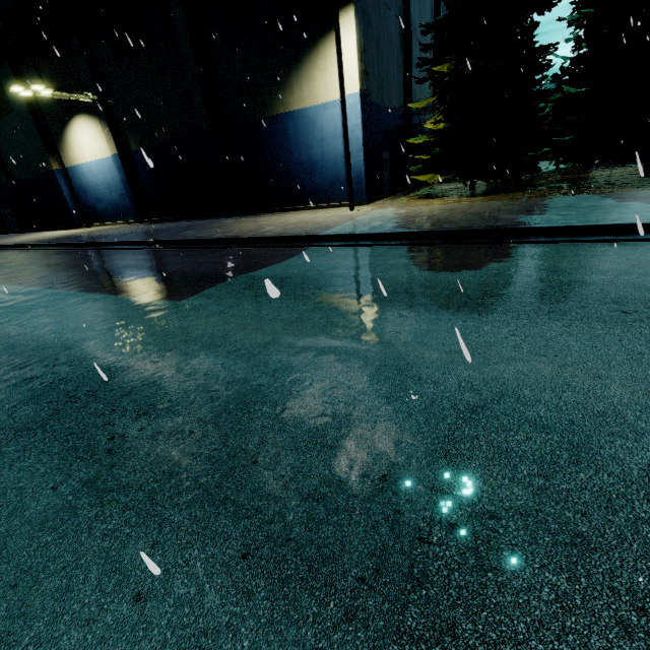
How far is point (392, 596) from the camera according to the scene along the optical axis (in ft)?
5.28

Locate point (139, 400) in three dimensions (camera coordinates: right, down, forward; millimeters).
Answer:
(-1964, 802, 3443)

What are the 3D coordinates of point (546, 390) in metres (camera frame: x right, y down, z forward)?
(1.92, 0.57, 2.82)

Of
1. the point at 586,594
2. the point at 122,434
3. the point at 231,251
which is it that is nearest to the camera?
the point at 586,594

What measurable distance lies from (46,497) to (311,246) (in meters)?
8.32

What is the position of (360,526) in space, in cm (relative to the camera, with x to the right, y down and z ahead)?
(21, 121, 194)

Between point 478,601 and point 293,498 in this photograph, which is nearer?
point 478,601

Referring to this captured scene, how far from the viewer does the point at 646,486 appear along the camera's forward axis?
195 centimetres

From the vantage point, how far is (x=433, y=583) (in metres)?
1.64

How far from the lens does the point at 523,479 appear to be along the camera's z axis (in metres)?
2.09

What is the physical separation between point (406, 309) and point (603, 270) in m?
3.33

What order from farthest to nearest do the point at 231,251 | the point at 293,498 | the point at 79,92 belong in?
the point at 79,92 > the point at 231,251 > the point at 293,498

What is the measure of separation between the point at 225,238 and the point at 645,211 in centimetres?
1170

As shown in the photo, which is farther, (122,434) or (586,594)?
(122,434)

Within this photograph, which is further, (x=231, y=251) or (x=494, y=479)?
(x=231, y=251)

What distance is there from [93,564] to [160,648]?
73 cm

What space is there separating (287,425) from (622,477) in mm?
2312

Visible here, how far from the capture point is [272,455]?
2529mm

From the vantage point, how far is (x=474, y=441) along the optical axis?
242 centimetres

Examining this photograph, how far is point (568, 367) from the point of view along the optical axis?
10.1ft

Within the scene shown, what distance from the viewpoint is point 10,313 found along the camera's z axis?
7148 millimetres

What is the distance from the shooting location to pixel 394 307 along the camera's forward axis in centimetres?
487

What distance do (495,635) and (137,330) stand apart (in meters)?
5.56
